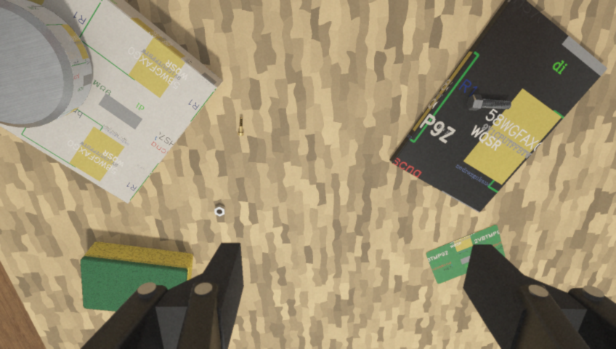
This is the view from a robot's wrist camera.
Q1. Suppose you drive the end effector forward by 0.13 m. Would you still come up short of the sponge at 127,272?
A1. Yep

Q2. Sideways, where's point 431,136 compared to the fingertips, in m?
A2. 0.103 m right

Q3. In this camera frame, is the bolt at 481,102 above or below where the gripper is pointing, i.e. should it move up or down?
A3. Up

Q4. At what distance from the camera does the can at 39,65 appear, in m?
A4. 0.231 m

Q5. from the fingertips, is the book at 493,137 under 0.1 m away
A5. Nope

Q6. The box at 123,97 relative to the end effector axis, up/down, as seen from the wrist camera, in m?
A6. 0.027 m up

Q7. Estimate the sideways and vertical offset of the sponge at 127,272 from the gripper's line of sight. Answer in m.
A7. 0.198 m left, 0.148 m down

